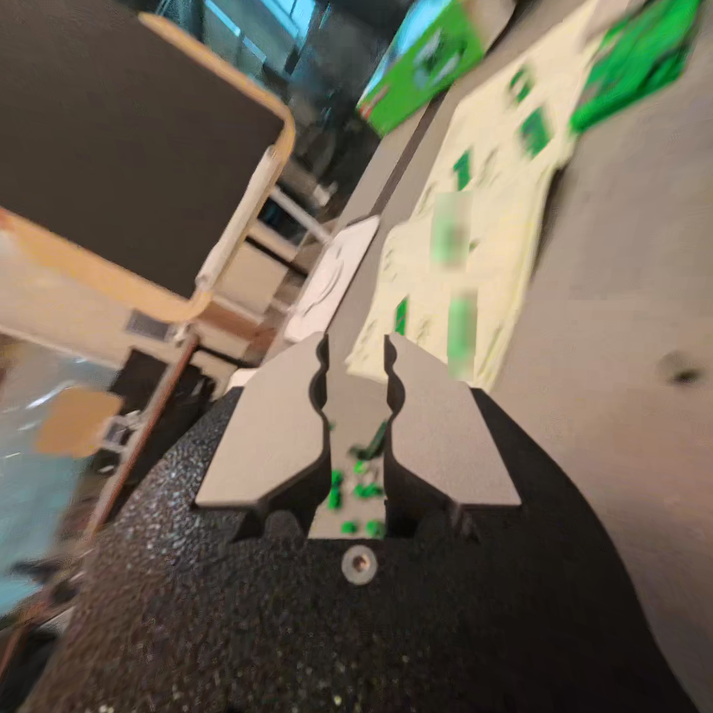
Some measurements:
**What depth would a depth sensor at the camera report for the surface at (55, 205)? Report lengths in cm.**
35.8 centimeters

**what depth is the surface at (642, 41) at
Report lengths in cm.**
11.7 centimeters

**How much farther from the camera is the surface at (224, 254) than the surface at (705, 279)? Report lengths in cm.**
26.1 centimeters

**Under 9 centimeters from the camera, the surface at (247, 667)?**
yes

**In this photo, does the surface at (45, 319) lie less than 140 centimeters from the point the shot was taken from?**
no

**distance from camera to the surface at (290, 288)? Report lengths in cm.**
327.6 centimeters

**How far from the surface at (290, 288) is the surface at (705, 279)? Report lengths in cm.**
333.8 centimeters

